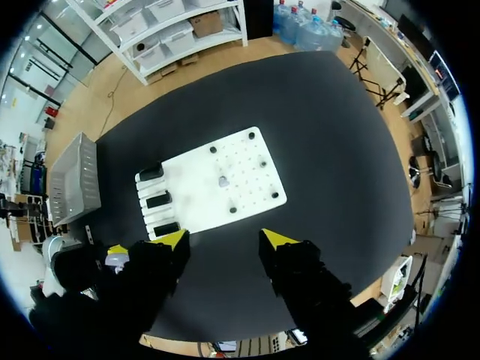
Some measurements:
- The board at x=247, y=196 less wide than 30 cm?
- Yes.
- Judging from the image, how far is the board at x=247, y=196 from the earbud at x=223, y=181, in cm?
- 5.4 cm.
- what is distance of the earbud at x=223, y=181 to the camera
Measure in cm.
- 26.8 cm.
